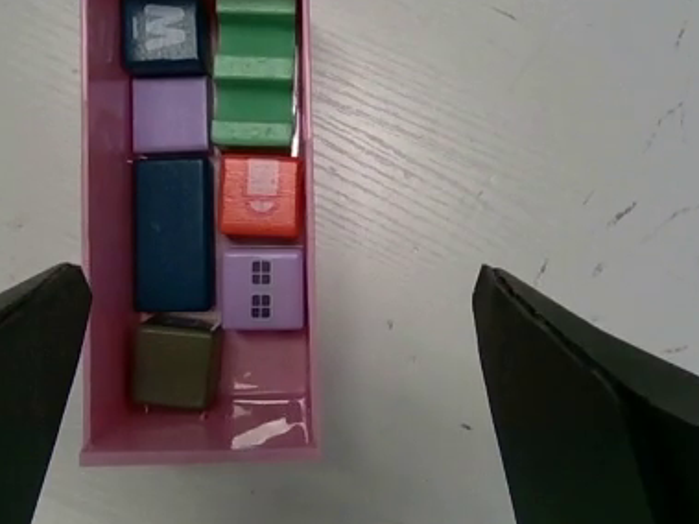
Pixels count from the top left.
Can you tell how far pixel (x=515, y=4) is from the camera (inches)? Reply in plain English. Pixel (x=515, y=4) lies at roughly 11.9 inches from the camera.
how far pixel (x=456, y=309) from pixel (x=364, y=414)
In inches, please. Reply in plain English. The actual distance between pixel (x=456, y=309) and pixel (x=364, y=414) is close to 2.3 inches.
How much distance separates the camera from pixel (x=205, y=8) (inches)? Reply in plain English. Pixel (x=205, y=8) lies at roughly 10.7 inches from the camera.
Estimate depth: pixel (x=574, y=445). In inches, please. Reply in plain English. The distance between the camera and pixel (x=574, y=445) comes out to 4.0 inches.
Pixel (x=183, y=4) is less than 20 inches from camera, true? Yes.
What distance is pixel (x=364, y=414) from the camera at (inches)? Reply in plain English. The camera is separated from pixel (x=364, y=414) by 11.9 inches.
Quick one: depth of pixel (x=456, y=309) (inches)? Reply in plain English. Pixel (x=456, y=309) is at a depth of 12.0 inches.
Let me know the depth of pixel (x=434, y=192). In inches, please. Reply in plain English. The z-distance from the camera to pixel (x=434, y=192) is 11.9 inches.
